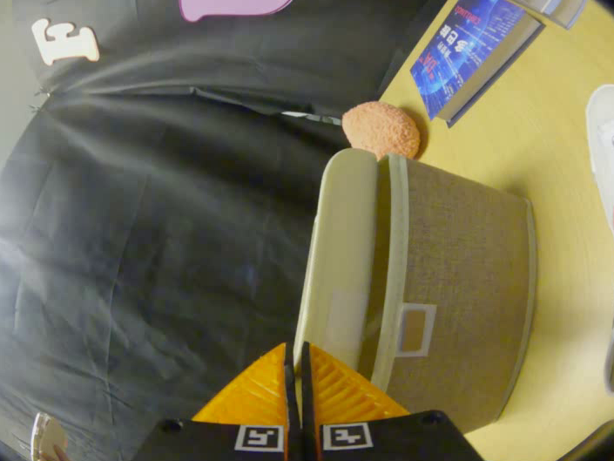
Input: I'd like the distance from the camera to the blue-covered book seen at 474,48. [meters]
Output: about 0.249 meters
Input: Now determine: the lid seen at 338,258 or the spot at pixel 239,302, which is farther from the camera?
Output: the spot at pixel 239,302
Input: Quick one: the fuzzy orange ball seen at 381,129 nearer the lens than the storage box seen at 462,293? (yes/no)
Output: no
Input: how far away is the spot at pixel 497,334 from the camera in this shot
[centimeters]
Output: about 17.2 centimeters
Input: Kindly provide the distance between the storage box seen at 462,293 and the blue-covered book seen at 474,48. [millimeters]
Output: about 354 millimeters
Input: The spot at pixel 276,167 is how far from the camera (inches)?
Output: about 29.8 inches
